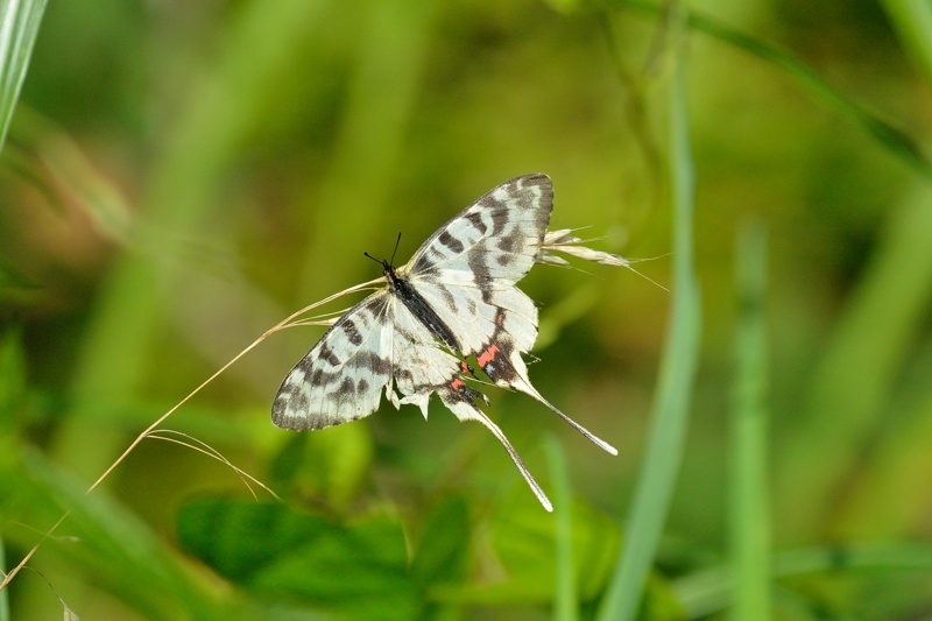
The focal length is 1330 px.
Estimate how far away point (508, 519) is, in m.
0.228
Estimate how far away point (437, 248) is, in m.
0.227
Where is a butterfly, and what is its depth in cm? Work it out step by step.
Position in the image: (443, 324)
Edge pixels: (296, 429), (565, 233)
Span in pixels = √((565 - 296)² + (429 - 233)²) = 333 px
Real span ≈ 5.4 cm
Depth = focal length × real span / span in pixels = 1330 × 5.4 / 333 = 21.6 cm
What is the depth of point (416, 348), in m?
0.221
